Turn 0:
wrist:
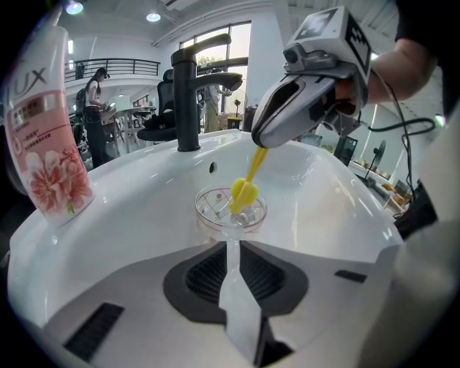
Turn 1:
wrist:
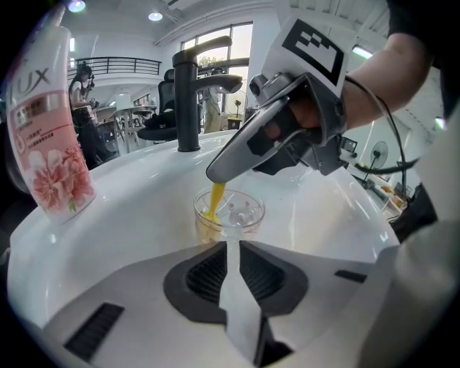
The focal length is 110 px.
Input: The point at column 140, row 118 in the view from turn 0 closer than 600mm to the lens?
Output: no
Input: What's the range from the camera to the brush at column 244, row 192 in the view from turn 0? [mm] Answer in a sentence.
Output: The camera is separated from the brush at column 244, row 192 in the view from turn 0 by 150mm.
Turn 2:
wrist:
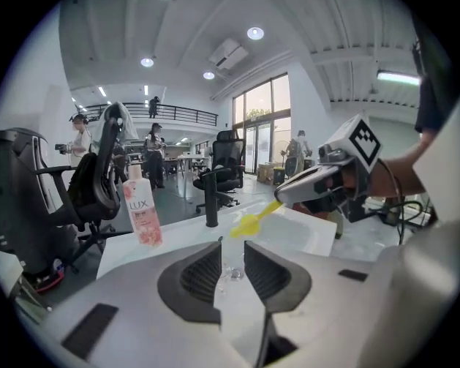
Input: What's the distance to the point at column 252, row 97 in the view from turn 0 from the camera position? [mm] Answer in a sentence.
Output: The image puts the point at column 252, row 97 in the view from turn 0 at a depth of 2816mm.
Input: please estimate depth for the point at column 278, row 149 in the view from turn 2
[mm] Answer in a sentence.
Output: The point at column 278, row 149 in the view from turn 2 has a depth from the camera of 3873mm.
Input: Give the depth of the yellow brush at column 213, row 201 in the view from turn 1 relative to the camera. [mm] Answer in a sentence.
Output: From the look of it, the yellow brush at column 213, row 201 in the view from turn 1 is 146mm from the camera.
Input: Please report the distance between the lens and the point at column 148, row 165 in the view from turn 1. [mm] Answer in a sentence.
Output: Measured from the camera, the point at column 148, row 165 in the view from turn 1 is 140mm away.
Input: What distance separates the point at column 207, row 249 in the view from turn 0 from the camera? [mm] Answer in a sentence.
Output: The camera sees the point at column 207, row 249 in the view from turn 0 at a depth of 86mm.
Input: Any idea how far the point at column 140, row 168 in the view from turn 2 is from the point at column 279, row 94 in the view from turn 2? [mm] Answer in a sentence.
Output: Between the point at column 140, row 168 in the view from turn 2 and the point at column 279, row 94 in the view from turn 2, the distance is 5161mm.
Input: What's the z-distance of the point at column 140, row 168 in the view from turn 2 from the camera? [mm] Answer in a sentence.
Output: The camera is separated from the point at column 140, row 168 in the view from turn 2 by 217mm.
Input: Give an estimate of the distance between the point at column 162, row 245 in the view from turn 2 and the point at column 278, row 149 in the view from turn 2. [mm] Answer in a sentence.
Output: The straight-line distance between the point at column 162, row 245 in the view from turn 2 and the point at column 278, row 149 in the view from turn 2 is 4412mm.
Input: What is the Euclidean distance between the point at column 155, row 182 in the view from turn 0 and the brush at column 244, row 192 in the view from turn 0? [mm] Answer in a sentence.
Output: The estimated distance from the brush at column 244, row 192 in the view from turn 0 to the point at column 155, row 182 in the view from turn 0 is 116mm.
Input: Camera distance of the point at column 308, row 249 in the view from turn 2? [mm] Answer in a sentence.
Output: The point at column 308, row 249 in the view from turn 2 sits 258mm from the camera.
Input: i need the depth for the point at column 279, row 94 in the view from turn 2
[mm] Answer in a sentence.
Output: The camera is separated from the point at column 279, row 94 in the view from turn 2 by 3347mm.
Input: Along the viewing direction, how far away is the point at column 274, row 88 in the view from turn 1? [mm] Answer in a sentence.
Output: The point at column 274, row 88 in the view from turn 1 appears at a camera distance of 96mm.
